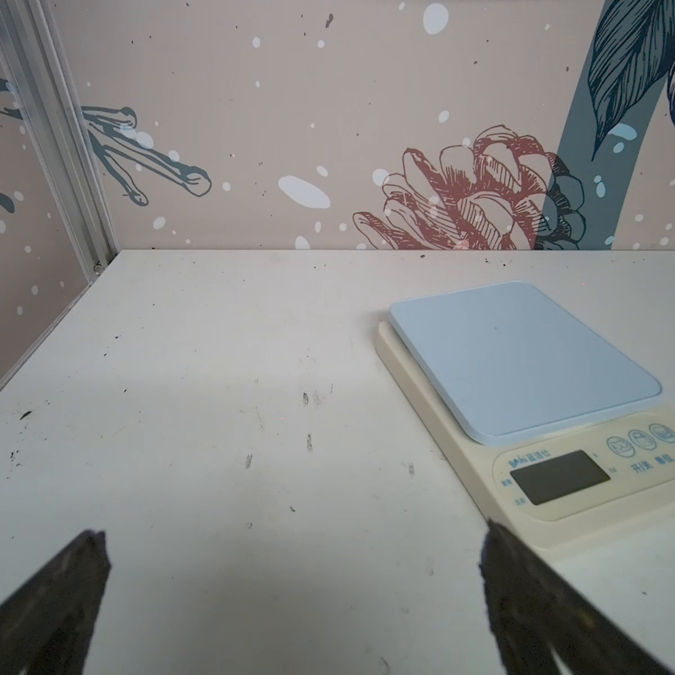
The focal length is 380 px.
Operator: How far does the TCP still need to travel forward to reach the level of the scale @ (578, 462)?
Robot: Approx. 0.089 meters.
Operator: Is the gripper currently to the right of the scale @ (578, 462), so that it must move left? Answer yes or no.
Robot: No.
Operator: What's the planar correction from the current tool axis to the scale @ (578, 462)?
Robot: Right 0.157 meters, then down 0.063 meters.
